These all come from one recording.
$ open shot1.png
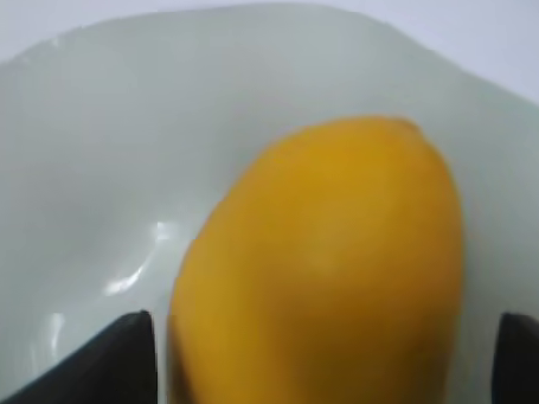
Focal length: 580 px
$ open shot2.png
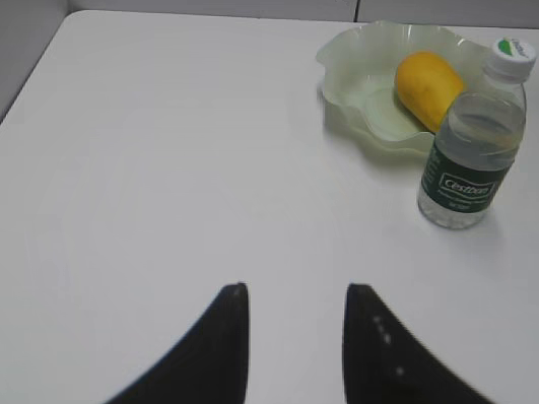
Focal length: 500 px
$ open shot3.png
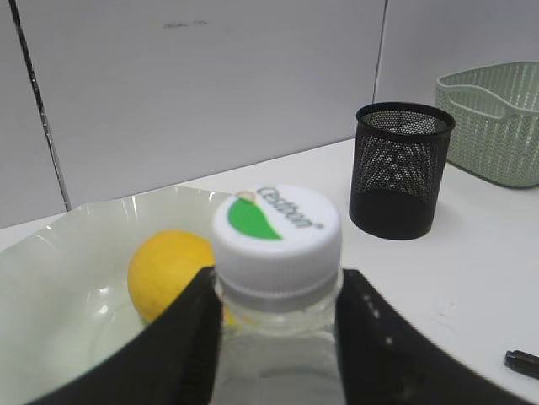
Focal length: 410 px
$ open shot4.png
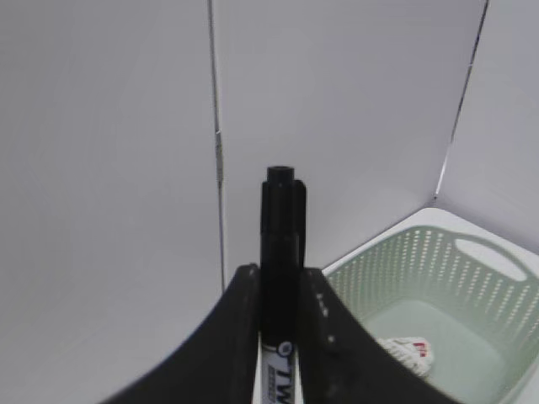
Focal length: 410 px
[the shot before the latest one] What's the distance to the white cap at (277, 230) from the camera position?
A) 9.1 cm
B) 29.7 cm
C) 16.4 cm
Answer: A) 9.1 cm
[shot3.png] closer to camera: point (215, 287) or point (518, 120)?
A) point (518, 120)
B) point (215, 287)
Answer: B) point (215, 287)
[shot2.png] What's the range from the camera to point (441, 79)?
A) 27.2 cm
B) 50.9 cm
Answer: B) 50.9 cm
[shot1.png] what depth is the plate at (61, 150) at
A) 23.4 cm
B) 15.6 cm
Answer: B) 15.6 cm
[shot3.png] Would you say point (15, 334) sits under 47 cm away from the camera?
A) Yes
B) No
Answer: A) Yes
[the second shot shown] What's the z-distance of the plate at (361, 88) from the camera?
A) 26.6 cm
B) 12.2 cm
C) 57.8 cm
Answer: C) 57.8 cm
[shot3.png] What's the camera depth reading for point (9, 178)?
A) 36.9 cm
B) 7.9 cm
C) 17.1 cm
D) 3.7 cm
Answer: A) 36.9 cm
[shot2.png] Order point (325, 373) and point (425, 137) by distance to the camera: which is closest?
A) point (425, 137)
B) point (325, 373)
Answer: B) point (325, 373)
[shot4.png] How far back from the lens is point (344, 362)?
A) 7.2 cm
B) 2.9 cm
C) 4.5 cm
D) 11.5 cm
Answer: A) 7.2 cm
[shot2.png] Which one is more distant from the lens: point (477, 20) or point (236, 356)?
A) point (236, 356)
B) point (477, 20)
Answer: B) point (477, 20)
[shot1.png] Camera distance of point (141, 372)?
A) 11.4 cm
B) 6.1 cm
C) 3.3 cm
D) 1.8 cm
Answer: A) 11.4 cm
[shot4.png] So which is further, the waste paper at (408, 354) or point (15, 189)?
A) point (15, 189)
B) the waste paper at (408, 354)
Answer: B) the waste paper at (408, 354)
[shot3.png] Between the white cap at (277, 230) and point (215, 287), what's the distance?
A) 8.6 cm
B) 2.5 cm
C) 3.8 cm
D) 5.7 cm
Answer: B) 2.5 cm
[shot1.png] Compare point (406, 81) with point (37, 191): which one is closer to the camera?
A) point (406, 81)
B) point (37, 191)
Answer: A) point (406, 81)
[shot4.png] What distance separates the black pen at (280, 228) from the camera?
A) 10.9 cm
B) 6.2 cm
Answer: A) 10.9 cm
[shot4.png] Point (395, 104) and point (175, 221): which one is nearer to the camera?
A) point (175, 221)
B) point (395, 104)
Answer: A) point (175, 221)
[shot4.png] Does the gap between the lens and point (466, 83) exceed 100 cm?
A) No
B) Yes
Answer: A) No
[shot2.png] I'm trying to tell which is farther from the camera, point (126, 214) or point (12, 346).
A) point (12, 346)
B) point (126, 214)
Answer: B) point (126, 214)
